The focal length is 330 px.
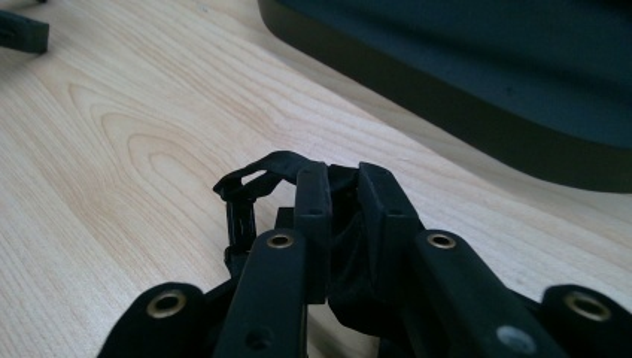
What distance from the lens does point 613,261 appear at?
125 mm

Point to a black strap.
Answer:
(255,179)

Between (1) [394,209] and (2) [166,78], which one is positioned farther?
(2) [166,78]

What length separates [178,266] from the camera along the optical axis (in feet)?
0.462

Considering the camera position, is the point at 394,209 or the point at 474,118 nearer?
the point at 394,209

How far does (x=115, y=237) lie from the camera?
151 mm

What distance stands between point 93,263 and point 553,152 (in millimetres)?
204

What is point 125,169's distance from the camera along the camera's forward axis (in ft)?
0.565

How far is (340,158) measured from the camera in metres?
0.162

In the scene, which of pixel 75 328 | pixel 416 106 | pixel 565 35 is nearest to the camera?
pixel 75 328

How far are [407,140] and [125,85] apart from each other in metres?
0.180

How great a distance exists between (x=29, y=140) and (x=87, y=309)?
12.1 centimetres

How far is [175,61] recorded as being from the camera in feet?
0.712

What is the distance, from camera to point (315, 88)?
0.190 metres

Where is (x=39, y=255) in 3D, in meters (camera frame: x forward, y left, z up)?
(0.150, 0.129, -0.036)

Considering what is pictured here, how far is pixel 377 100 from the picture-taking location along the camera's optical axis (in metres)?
0.180

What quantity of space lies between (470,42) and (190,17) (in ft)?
0.653

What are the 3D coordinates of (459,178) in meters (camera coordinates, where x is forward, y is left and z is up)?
(0.150, -0.067, 0.000)
